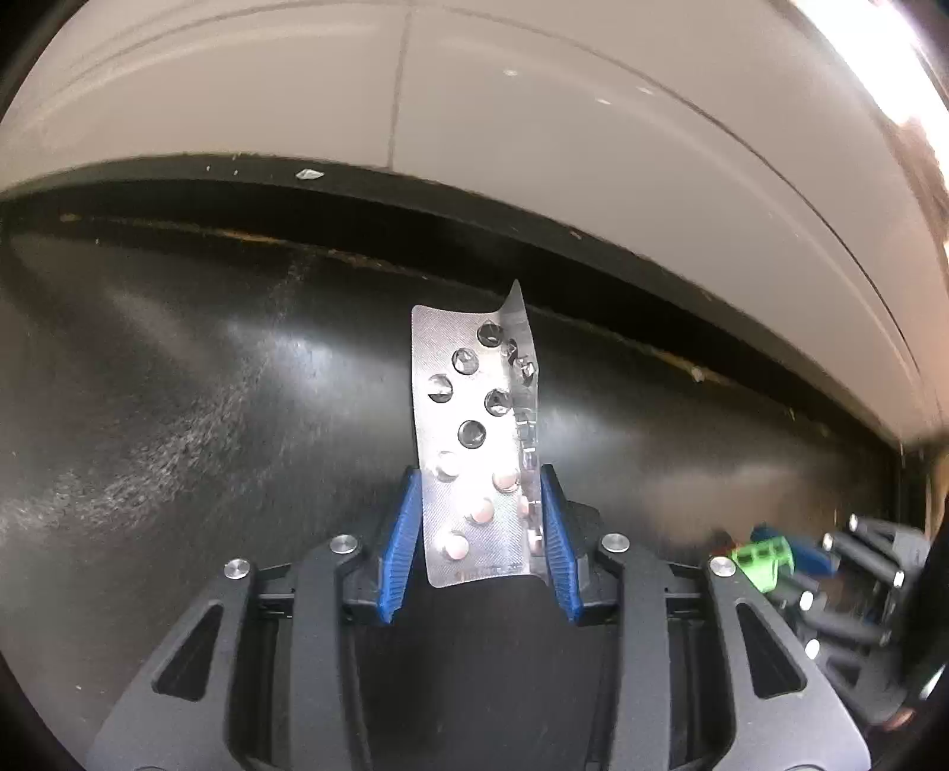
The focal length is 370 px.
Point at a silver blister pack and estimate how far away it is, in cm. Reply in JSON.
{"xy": [473, 362], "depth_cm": 15.1}
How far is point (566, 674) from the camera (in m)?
0.121
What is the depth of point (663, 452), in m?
0.167
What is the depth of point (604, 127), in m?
0.098
